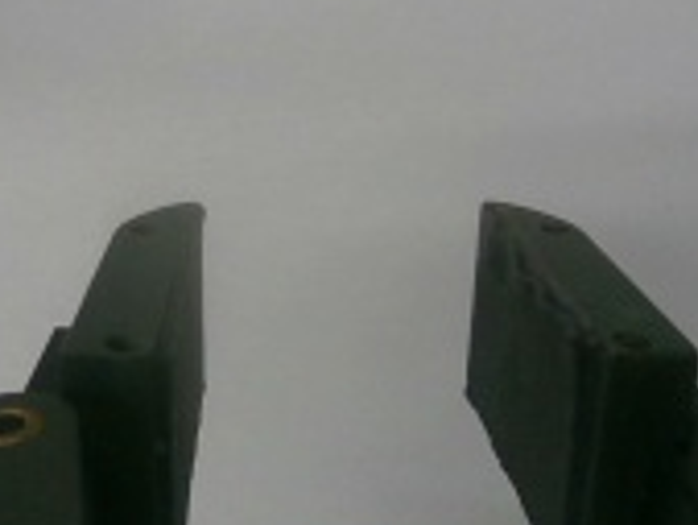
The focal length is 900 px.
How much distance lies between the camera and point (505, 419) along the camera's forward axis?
9.5 centimetres

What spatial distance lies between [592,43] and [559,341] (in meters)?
0.122

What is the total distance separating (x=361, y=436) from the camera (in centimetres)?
15.9

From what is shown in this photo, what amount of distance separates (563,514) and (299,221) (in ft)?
0.388

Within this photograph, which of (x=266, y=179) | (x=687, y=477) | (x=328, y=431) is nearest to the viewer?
(x=687, y=477)

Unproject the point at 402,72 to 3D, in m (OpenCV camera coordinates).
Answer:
(0.012, -0.043, 0.203)

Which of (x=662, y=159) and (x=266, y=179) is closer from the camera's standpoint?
(x=662, y=159)

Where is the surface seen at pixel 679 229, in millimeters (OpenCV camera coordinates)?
(56, -6, 159)

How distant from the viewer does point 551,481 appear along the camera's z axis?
0.084 meters

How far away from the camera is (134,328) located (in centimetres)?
7.8

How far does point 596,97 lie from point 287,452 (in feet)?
0.297

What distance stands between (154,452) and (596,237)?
4.26 inches

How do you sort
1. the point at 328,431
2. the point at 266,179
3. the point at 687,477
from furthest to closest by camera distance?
the point at 266,179, the point at 328,431, the point at 687,477

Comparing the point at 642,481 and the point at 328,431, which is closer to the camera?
the point at 642,481

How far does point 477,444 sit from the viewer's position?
152 millimetres

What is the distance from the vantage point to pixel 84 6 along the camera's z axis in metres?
0.269

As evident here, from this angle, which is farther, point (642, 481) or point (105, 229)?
point (105, 229)

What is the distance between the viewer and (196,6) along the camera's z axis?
247mm

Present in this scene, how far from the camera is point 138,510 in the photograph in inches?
3.04

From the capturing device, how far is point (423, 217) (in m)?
0.180

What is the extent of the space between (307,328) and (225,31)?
9.9 cm

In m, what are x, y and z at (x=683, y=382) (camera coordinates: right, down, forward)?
(0.026, 0.009, 0.074)

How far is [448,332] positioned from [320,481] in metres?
0.034
